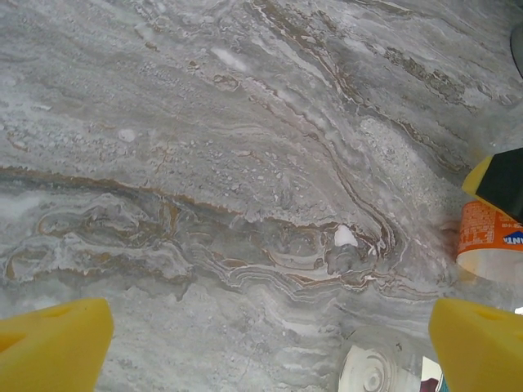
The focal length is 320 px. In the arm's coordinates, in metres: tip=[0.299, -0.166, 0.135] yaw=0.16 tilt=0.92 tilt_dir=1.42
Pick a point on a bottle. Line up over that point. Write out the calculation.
Bottle: pixel (386, 361)
Spot straight below the gripper: (197, 326)
Gap right in the image ≈ 0.101 m
Gap up in the image ≈ -0.019 m
Image right, in the arm's axes = (cos(yaw), sin(yaw)) = (cos(0.16), sin(0.16)) = (0.987, 0.159)
Image up, in the arm's axes = (-sin(yaw), cos(yaw)) = (-0.159, 0.987)
Move = gap right × image right + gap up × image up = 0.101 × (0.987, 0.159) + (-0.019) × (-0.159, 0.987) = (0.103, -0.003) m
New position = tip + move = (0.299, -0.166) + (0.103, -0.003) = (0.402, -0.169) m
Length of the move = √(0.103² + (-0.003)²) = 0.103 m
Lined up to begin with (within 0.02 m)? 0.103 ≥ 0.02, so no
